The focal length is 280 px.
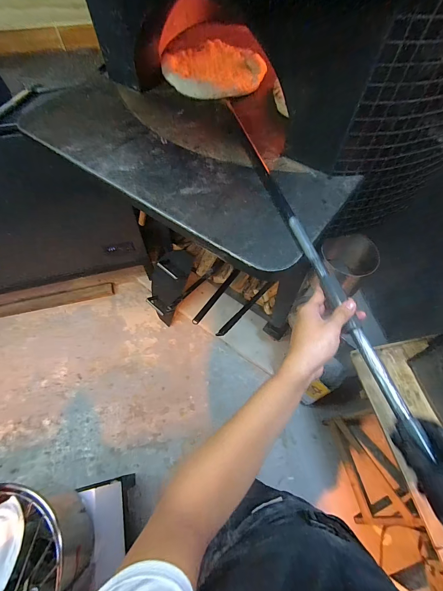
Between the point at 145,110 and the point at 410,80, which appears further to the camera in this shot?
the point at 145,110

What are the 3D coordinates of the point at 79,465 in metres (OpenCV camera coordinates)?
(-0.668, 0.802, 1.325)

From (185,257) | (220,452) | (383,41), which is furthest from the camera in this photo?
(185,257)

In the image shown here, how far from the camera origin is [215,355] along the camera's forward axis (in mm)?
1565

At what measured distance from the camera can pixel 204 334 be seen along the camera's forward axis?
1.598m

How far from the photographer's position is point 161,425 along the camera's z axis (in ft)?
4.649

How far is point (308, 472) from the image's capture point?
1.287 metres

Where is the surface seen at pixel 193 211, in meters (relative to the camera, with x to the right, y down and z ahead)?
(-0.056, -0.168, 0.564)

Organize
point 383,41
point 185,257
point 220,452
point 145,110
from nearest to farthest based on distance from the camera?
1. point 220,452
2. point 383,41
3. point 145,110
4. point 185,257

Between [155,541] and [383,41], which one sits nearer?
[155,541]

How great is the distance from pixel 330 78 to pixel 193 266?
105.6 centimetres

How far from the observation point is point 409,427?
354 millimetres

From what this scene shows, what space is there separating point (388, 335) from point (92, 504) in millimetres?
1588

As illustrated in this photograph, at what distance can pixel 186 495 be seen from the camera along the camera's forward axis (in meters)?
0.335

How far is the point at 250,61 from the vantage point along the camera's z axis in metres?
0.821

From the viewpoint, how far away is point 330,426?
136.6 centimetres

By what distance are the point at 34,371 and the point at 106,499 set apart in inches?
33.96

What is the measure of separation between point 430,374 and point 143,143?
3.274 ft

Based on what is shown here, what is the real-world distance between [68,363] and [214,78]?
1522mm

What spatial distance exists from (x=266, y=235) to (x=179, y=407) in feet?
3.877

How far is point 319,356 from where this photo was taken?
377 mm

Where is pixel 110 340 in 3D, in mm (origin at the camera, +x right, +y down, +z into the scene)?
(-649, 267, 1653)

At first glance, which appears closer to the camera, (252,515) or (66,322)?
(252,515)
